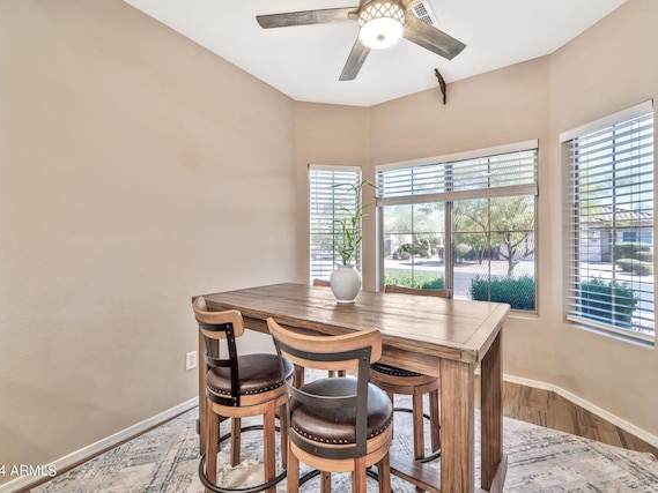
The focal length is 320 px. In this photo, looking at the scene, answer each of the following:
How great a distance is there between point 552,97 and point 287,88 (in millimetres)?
2441

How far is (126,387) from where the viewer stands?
7.01ft

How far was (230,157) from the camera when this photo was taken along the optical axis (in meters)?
2.87

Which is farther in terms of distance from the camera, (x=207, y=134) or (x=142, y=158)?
(x=207, y=134)

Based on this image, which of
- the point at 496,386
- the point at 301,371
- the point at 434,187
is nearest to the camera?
the point at 496,386

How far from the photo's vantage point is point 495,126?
286 cm

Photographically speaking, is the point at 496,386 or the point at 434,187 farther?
the point at 434,187

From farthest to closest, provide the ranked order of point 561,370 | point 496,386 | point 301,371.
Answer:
1. point 561,370
2. point 301,371
3. point 496,386

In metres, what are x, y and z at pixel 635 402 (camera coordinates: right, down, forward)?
(2.03, 1.03, 2.02)

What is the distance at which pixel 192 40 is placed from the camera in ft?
8.41

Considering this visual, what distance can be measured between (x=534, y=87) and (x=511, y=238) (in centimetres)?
133

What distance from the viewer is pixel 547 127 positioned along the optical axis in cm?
264

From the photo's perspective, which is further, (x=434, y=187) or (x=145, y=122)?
(x=434, y=187)

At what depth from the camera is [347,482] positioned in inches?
67.6

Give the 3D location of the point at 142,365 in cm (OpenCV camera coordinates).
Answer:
(-126, 81, 223)

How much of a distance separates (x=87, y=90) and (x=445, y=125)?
2877 millimetres

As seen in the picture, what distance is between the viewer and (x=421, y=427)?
65.4 inches

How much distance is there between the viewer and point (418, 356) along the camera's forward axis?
3.73ft

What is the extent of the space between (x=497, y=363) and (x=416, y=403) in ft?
1.51

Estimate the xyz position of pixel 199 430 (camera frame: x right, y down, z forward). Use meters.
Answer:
(-0.79, 1.13, 1.99)

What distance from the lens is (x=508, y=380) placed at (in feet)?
9.29

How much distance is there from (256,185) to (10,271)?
184cm

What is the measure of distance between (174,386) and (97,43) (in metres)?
2.33
